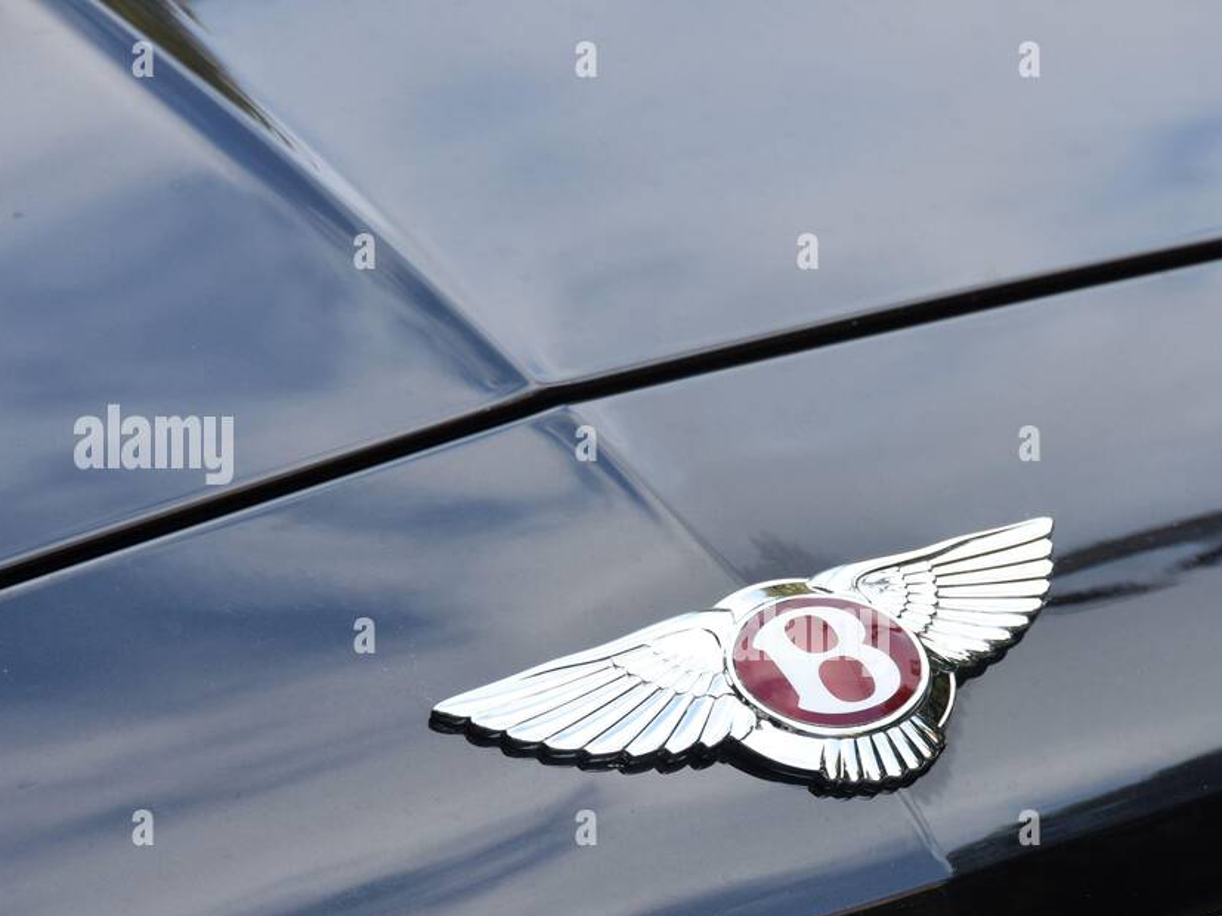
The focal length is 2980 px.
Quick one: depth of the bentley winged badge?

977 mm.

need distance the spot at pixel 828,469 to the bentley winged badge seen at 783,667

90 mm.

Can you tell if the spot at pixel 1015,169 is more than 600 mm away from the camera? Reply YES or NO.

YES.

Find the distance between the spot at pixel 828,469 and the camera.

1032 mm.

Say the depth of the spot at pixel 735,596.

991 mm.

